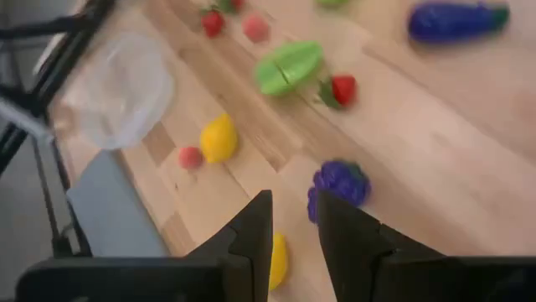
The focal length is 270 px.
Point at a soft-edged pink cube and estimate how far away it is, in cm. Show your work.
Pixel: (255, 28)
Opposite edges: (245, 18), (266, 39)
Apparent span = sqrt((266 - 245)**2 + (39 - 18)**2) = 30 px
Physical span ~ 3.6 cm
Distance = focal length * physical span / apparent span = 270 * 3.6 / 30 = 32.4 cm
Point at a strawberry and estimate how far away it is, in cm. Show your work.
Pixel: (213, 20)
Opposite edges: (204, 27), (222, 18)
Apparent span = sqrt((222 - 204)**2 + (27 - 18)**2) = 20 px
Physical span ~ 2.8 cm
Distance = focal length * physical span / apparent span = 270 * 2.8 / 20 = 37.8 cm
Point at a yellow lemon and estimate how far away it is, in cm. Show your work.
Pixel: (219, 139)
Opposite edges: (210, 122), (227, 159)
Apparent span = sqrt((227 - 210)**2 + (159 - 122)**2) = 41 px
Physical span ~ 4.6 cm
Distance = focal length * physical span / apparent span = 270 * 4.6 / 41 = 30.3 cm
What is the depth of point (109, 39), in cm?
55.0
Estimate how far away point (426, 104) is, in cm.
24.4
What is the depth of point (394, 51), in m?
0.27
